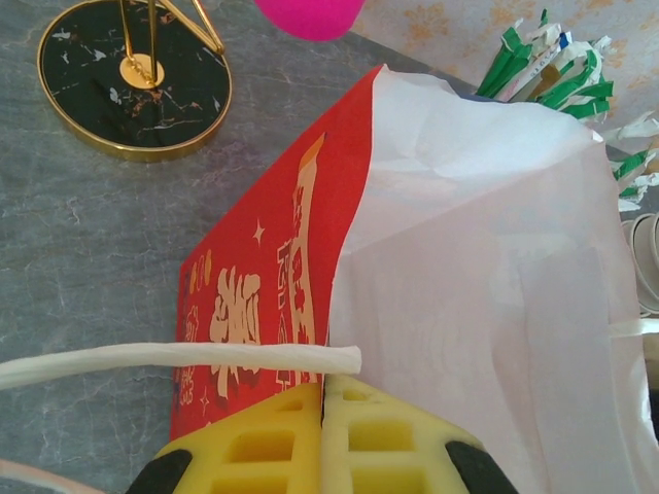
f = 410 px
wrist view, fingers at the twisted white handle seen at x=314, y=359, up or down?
Up
